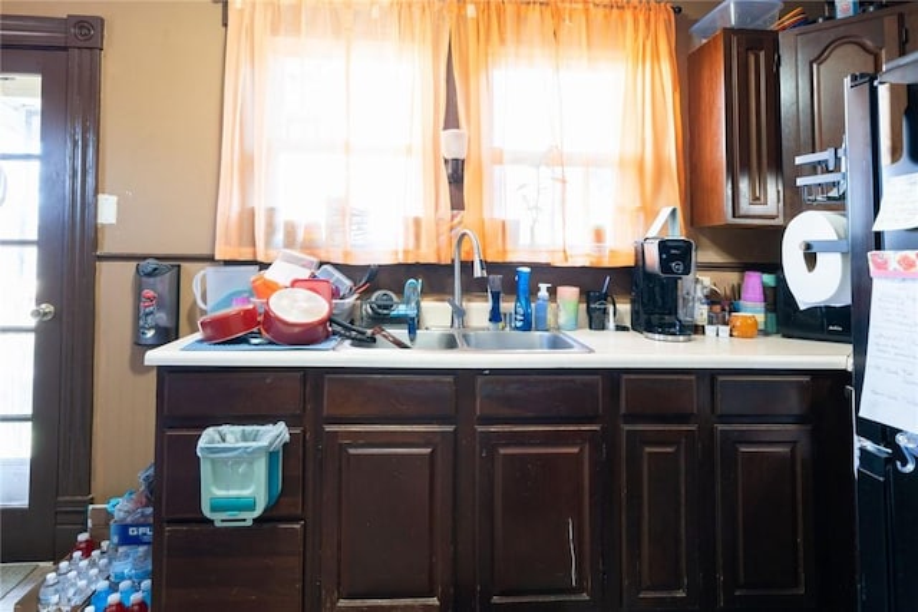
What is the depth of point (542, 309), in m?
1.974
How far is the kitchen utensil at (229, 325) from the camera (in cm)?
150.5
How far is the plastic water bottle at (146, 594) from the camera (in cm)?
157.6
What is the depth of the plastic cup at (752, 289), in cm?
200.2
